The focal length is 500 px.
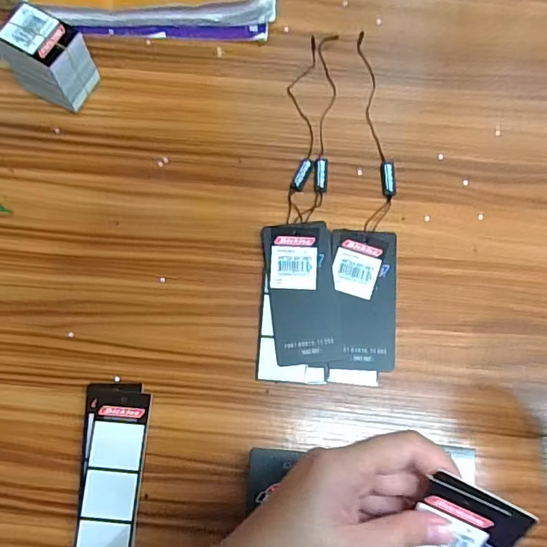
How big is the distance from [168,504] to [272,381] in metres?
0.114

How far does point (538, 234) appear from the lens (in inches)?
15.53

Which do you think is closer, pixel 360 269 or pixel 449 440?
pixel 449 440

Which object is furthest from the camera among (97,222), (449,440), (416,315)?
(97,222)

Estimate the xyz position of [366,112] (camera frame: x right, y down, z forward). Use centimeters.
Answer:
(7.6, -12.4, 43.8)

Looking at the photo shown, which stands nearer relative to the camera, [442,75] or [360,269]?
[360,269]

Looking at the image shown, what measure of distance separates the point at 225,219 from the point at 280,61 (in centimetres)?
15.1

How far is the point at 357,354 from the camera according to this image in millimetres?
359

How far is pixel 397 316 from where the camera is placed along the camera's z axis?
0.370 m

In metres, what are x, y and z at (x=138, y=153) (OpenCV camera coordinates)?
(-0.109, -0.090, 0.431)

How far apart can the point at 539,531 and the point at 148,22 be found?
501mm

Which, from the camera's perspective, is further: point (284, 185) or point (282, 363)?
point (284, 185)

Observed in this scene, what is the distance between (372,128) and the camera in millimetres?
432

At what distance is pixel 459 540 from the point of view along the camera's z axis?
22.2cm

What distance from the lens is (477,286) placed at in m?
0.379

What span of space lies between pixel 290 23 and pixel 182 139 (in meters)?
0.140

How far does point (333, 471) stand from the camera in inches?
8.29

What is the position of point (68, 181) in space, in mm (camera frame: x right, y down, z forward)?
(-163, -67, 421)

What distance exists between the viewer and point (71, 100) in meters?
0.433

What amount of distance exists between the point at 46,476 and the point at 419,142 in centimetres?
38.2

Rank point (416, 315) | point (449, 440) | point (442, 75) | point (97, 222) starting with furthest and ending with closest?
point (442, 75) > point (97, 222) > point (416, 315) > point (449, 440)

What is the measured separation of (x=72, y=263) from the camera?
1.292 feet

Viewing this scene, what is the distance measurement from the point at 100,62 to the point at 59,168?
102 millimetres
